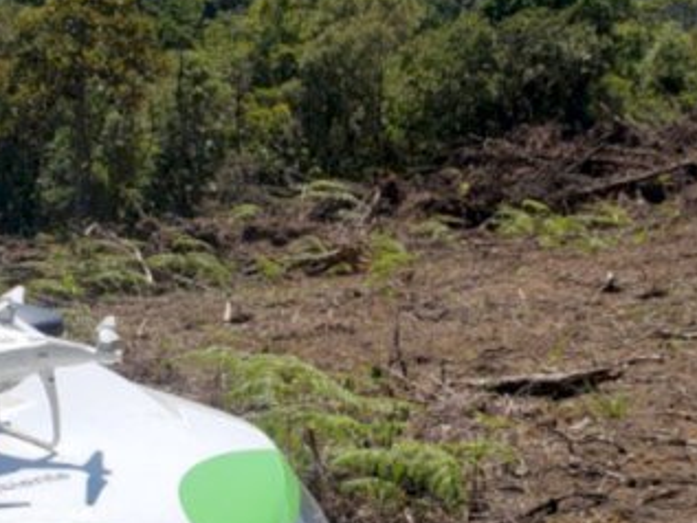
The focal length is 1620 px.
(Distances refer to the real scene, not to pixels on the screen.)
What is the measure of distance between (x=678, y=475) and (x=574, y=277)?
6618 mm

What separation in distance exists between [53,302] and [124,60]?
18.1 meters

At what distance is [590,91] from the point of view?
2502 cm

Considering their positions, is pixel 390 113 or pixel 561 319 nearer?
pixel 561 319

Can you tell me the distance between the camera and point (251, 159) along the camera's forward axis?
26987 millimetres

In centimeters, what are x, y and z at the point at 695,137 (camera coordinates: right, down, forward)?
(476, -170, 2211)

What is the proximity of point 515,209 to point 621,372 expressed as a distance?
31.4 feet

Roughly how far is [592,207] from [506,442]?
1200 centimetres

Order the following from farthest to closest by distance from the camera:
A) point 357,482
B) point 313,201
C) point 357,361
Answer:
point 313,201
point 357,361
point 357,482

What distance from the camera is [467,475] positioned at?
18.9 ft

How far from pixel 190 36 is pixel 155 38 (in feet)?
70.8

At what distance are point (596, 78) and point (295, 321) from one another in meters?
14.6

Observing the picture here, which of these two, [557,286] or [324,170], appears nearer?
[557,286]

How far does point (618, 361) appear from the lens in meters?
8.78

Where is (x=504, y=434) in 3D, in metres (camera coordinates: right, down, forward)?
(0.67, 0.74, 6.95)

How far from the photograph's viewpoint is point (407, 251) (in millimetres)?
15973

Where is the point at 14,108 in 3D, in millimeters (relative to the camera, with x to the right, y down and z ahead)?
(-6367, -2906, 31352)

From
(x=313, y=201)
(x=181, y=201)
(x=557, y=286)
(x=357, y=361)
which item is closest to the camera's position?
(x=357, y=361)

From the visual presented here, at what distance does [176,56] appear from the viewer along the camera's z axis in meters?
31.7

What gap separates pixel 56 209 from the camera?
28081 millimetres

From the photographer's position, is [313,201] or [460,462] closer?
[460,462]

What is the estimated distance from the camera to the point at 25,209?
30.3 metres

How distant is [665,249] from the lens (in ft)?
47.5
